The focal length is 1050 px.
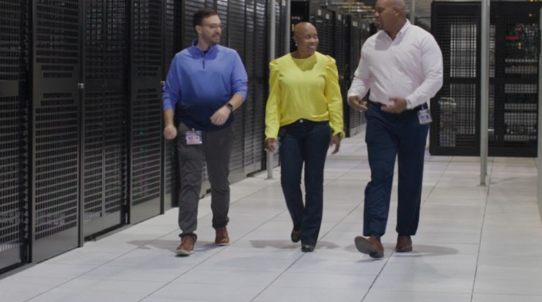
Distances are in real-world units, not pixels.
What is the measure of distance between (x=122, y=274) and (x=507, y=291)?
80.6 inches

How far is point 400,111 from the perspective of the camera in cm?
609

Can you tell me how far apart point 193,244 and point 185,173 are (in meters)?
0.44

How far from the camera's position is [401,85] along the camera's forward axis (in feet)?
20.4

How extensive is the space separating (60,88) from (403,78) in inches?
80.6

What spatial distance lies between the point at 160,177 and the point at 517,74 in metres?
7.17

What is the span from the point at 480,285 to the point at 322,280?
32.5 inches

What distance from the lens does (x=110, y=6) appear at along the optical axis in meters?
7.14

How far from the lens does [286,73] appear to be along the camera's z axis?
254 inches

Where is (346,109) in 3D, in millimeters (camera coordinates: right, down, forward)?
(1408, -775, 19527)

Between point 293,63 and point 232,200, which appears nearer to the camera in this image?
point 293,63

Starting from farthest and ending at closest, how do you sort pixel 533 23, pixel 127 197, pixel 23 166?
1. pixel 533 23
2. pixel 127 197
3. pixel 23 166

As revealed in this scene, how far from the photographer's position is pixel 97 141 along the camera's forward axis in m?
6.95

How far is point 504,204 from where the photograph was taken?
357 inches

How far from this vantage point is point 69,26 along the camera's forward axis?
21.0 ft

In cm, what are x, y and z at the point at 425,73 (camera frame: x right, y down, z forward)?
(92, -46, 623)

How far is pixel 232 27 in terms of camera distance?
10398 millimetres

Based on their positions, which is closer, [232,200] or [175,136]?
[175,136]

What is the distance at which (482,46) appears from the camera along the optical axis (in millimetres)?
10672

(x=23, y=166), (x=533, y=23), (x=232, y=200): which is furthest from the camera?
(x=533, y=23)

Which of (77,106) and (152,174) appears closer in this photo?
(77,106)

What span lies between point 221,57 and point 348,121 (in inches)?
506

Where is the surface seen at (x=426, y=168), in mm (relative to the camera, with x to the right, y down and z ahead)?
(1870, 208, 12650)
